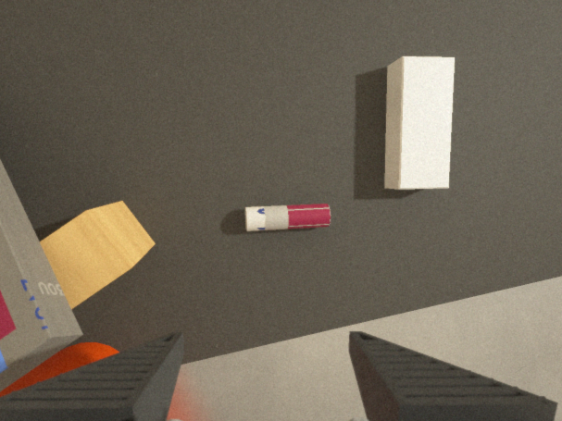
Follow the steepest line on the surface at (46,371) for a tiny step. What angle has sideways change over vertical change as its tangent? 0°.
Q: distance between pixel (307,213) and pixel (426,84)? 3.9 in.
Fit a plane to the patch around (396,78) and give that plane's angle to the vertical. 0°.
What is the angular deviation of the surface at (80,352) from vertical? 0°.
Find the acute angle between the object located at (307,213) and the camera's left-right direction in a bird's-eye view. 2°.
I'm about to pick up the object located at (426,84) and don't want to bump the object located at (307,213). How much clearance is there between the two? 1.6 in.
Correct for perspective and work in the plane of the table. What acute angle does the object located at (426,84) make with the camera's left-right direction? 89°.
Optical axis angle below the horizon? 80°.
